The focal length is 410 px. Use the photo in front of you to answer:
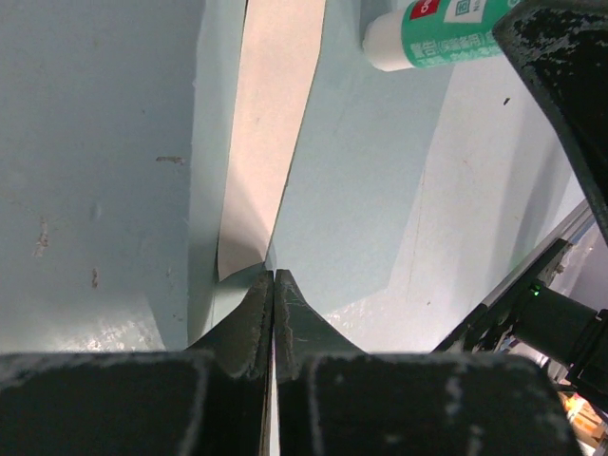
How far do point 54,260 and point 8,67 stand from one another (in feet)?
0.147

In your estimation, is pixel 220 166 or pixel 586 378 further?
pixel 586 378

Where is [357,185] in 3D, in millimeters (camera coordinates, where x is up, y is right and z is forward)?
(18, 22, 172)

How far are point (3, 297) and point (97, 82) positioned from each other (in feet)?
0.181

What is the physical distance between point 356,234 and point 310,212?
0.121 feet

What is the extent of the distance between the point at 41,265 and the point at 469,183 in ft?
0.745

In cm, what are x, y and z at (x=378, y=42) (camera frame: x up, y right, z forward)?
(6.1, 2.4, 13.6)

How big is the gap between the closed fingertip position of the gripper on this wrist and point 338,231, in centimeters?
4.1

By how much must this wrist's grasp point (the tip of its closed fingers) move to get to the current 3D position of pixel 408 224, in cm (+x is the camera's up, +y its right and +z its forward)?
(2.1, 6.5, 6.8)

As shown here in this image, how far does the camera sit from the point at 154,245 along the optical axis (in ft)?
0.376

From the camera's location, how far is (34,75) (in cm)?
7.9

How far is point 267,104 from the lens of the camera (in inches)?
4.83

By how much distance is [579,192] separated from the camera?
45.9 cm

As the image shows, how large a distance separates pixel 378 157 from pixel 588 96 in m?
0.085

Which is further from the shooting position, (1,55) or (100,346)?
(100,346)

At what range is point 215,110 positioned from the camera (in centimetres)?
11.1

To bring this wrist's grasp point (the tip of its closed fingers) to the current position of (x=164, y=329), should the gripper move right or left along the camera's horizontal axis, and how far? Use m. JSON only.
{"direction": "left", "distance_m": 0.034}

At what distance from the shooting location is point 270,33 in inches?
4.47

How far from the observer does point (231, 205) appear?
0.423ft

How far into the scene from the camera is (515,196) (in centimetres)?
31.8

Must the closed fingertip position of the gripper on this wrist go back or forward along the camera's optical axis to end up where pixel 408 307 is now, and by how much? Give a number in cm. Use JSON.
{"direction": "forward", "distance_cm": 11.4}

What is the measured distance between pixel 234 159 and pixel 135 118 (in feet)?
0.108

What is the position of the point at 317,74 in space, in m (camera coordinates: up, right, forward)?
(0.049, 0.004, 0.132)

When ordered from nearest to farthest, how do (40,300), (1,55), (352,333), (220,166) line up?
(1,55), (40,300), (220,166), (352,333)

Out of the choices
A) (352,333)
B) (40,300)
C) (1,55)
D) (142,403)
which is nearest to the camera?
(142,403)

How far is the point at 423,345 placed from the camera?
1.039 ft

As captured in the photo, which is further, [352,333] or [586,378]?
[586,378]
